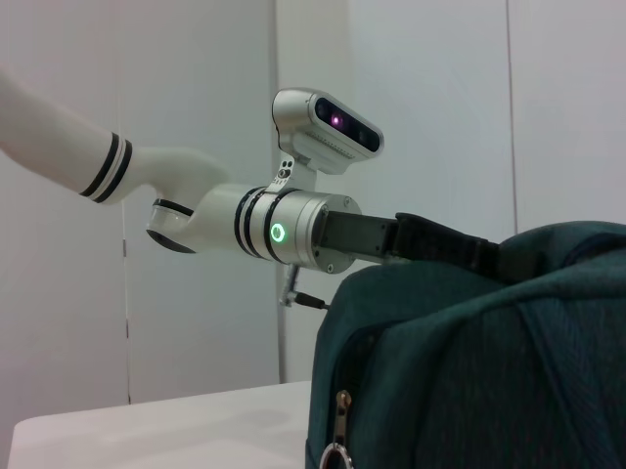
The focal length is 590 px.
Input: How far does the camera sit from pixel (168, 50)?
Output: 1.38 metres
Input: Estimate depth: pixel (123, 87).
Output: 1.35 metres
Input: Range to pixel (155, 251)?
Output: 1.39 metres
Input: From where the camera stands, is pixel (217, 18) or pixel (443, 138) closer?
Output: pixel (443, 138)
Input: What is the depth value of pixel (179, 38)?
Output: 1.39 metres
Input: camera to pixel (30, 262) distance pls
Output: 1.30 metres
